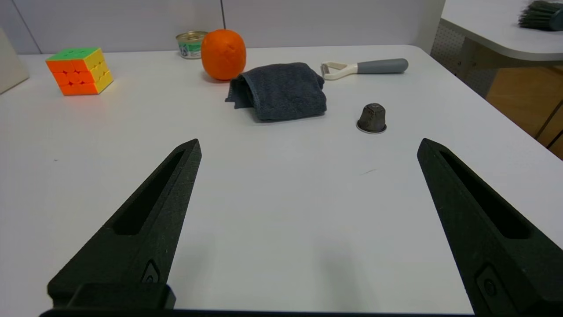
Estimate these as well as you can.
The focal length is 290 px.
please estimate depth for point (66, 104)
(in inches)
Approximately 16.6 inches.
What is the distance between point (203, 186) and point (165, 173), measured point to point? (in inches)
About 7.4 inches, straight-line.
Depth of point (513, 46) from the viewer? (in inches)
Its depth is about 23.8 inches.
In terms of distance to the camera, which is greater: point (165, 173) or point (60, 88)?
That would be point (60, 88).
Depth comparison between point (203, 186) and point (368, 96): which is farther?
That would be point (368, 96).
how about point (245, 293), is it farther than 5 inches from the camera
yes
